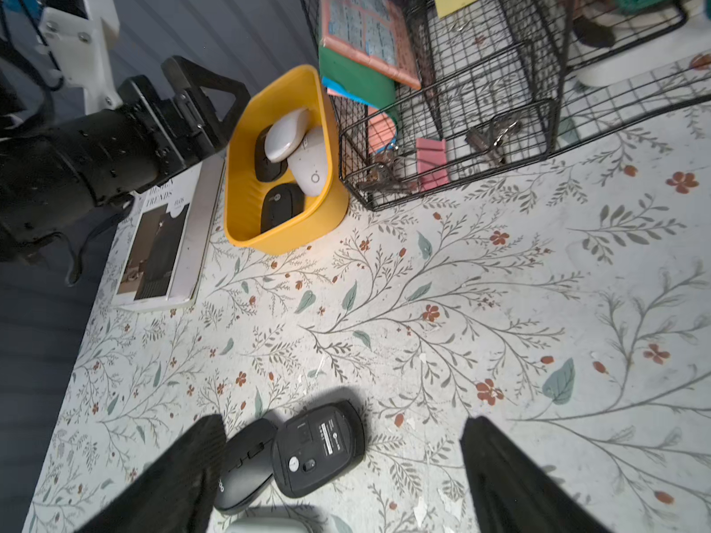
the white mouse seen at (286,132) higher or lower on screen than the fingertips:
higher
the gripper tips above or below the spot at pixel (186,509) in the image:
above
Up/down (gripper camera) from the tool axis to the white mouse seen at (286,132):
up
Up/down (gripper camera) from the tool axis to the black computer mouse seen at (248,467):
down
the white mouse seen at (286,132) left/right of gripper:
left
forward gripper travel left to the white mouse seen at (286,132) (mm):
367
